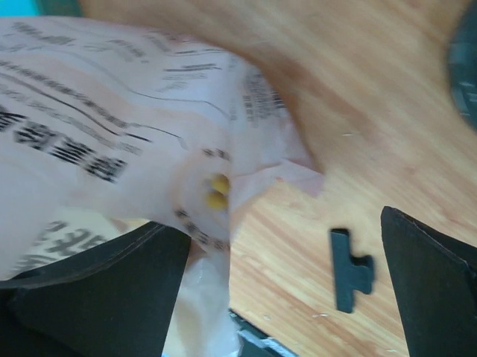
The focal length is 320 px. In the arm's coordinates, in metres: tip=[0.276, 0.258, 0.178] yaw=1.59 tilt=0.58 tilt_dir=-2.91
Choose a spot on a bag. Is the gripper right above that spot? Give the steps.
Bag: at (135, 126)
Spot straight below the gripper: (307, 143)
Offset right in the picture ≈ -0.062 m
Offset up in the picture ≈ 0.041 m
Picture right, in the arm's axes = (cos(yaw), sin(yaw)) = (cos(1.59), sin(1.59)) = (-0.019, 1.000)
Picture up, in the arm's axes = (-sin(yaw), cos(yaw)) = (-1.000, -0.019)
Move = offset right * picture right + offset up * picture up = -0.062 * (-0.019, 1.000) + 0.041 * (-1.000, -0.019) = (-0.040, -0.063) m
Goal = tip + move = (0.276, 0.258) + (-0.040, -0.063) = (0.236, 0.195) m
Length of the move = sqrt((-0.040)^2 + (-0.063)^2) = 0.075 m
Lined up (within 0.02 m)? 0.075 >= 0.02, so no
